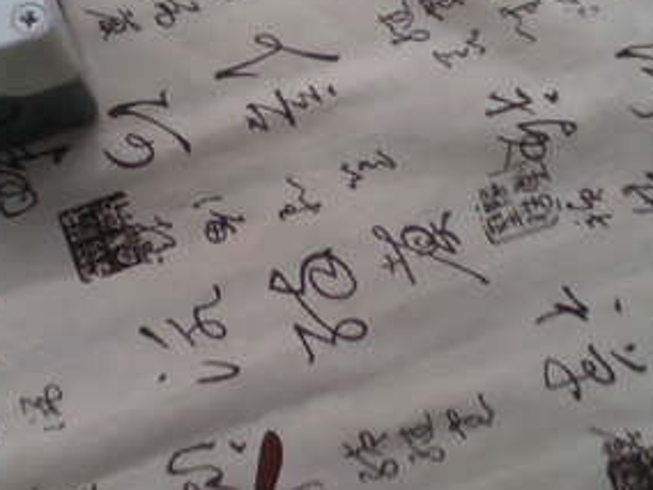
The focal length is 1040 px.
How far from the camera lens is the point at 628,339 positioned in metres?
0.41

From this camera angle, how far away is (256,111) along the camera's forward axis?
42.6 cm

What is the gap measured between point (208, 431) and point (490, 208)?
14.2 centimetres

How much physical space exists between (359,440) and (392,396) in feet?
0.07

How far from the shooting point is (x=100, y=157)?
0.42 metres

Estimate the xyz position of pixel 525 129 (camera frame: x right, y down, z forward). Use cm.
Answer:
(8.0, -4.6, 42.5)

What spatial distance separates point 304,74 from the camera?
0.43 metres

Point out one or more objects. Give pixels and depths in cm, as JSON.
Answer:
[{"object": "beige cloth", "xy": [493, 355], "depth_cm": 40.4}]

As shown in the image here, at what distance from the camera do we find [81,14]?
0.43 m

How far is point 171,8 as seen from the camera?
0.44 m

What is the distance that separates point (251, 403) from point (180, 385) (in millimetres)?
29

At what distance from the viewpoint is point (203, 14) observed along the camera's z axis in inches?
17.17

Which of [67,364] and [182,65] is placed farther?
[182,65]

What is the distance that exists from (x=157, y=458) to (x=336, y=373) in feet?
0.25

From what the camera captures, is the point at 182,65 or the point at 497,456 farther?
the point at 182,65

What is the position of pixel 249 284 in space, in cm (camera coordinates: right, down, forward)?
(-3.0, 1.5, 40.9)

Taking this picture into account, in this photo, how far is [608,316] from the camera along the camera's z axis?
16.12 inches
